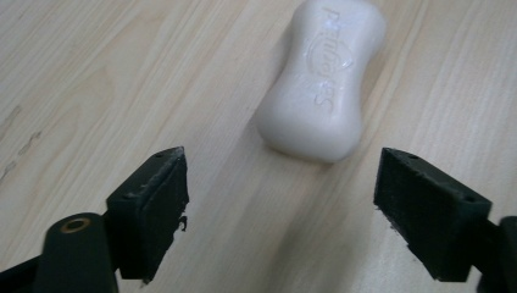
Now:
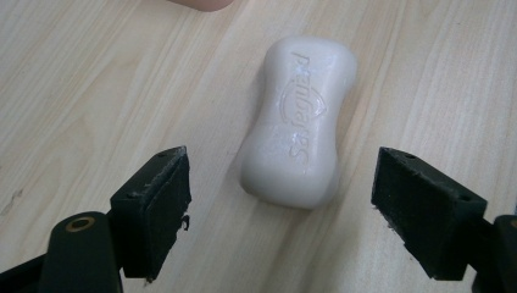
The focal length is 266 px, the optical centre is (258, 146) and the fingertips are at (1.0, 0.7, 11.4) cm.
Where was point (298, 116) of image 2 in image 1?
[325, 67]
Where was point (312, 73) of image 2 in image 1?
[342, 28]
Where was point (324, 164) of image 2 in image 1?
[349, 115]
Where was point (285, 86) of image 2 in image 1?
[314, 38]
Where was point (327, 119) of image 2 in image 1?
[354, 72]
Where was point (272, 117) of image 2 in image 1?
[298, 67]
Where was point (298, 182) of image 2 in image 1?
[321, 130]
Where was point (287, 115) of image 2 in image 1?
[314, 65]
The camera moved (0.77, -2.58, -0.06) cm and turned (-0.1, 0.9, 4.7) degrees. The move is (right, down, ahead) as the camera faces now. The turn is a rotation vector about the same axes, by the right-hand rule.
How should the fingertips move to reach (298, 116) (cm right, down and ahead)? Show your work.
In image 1: (325, 67)
Lens distortion: small
Corrected for the turn = (325, 67) rotated by (0.1, -0.9, -4.7) degrees = (314, 62)
Parallax in y = 62 − 116 = -54 px
Pixels from centre = 62 − 146 = -84 px
Depth = (focal length × move down − pixels from centre × move ahead) / parallax = (266 × (-2.58) − (-84) × (-0.06)) / (-54) = (-686.28 − 5.04) / (-54) = -691.32 / (-54) = 12.8 cm
Right of the camera = (x − centre x) × depth / focal length = (298 − 258) × 12.8 / 266 = 1.9 cm
Down from the camera = (y − centre y) × depth / focal length = (116 − 146) × 12.8 / 266 = -1.4 cm
Offset = (right, down, depth) − fingertips = (1.9, -1.4, 12.8) − (1.0, 0.7, 11.4) = (0.9, -2.1, 1.4) cm
If I closed now, would that point be between the fingertips? no
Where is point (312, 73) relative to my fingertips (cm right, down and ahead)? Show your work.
In image 1: (342, 28)
Lens distortion: small
Corrected for the turn = (342, 28) rotated by (0.1, -0.9, -4.7) degrees = (328, 22)
Parallax in y = 22 − 73 = -51 px
Pixels from centre = 22 − 146 = -124 px
Depth = (focal length × move down − pixels from centre × move ahead) / parallax = (266 × (-2.58) − (-124) × (-0.06)) / (-51) = (-686.28 − 7.44) / (-51) = -693.72 / (-51) = 13.6 cm
Right of the camera = (x − centre x) × depth / focal length = (312 − 258) × 13.6 / 266 = 2.8 cm
Down from the camera = (y − centre y) × depth / focal length = (73 − 146) × 13.6 / 266 = -3.7 cm
Offset = (right, down, depth) − fingertips = (2.8, -3.7, 13.6) − (1.0, 0.7, 11.4) = (1.8, -4.4, 2.2) cm
If I closed now, would that point be between the fingertips? no
